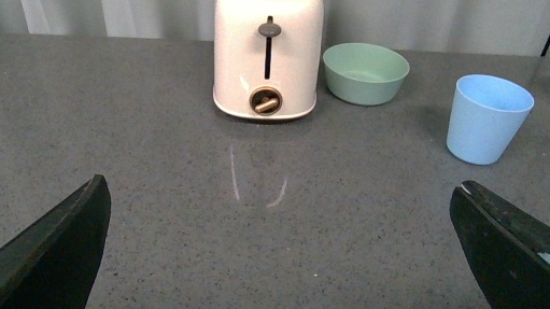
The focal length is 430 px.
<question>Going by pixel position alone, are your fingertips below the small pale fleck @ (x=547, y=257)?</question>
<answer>No.</answer>
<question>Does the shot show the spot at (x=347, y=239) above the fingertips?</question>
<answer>No.</answer>
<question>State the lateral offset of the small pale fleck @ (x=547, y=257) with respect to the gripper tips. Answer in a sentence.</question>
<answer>The lateral move that lines the hand up with the small pale fleck @ (x=547, y=257) is 1.7 in right.</answer>
